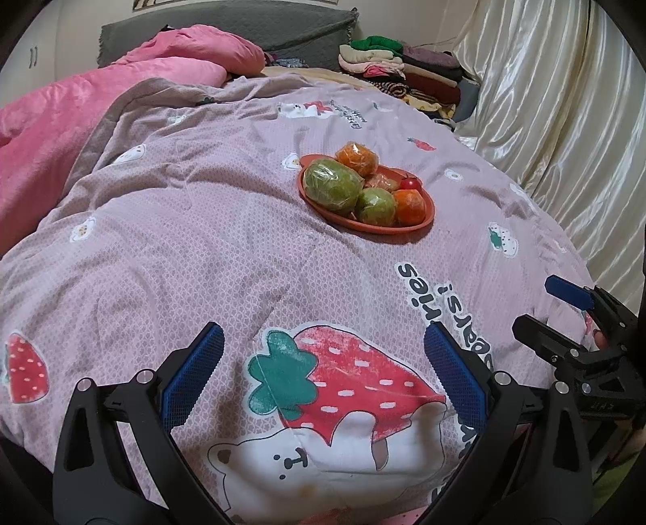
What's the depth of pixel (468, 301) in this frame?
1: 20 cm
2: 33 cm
1

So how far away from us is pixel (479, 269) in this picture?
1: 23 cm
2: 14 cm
1

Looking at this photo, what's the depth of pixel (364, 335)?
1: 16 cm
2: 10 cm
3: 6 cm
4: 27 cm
1

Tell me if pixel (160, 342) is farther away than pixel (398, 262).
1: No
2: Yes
1

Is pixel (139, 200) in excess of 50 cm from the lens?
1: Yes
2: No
2

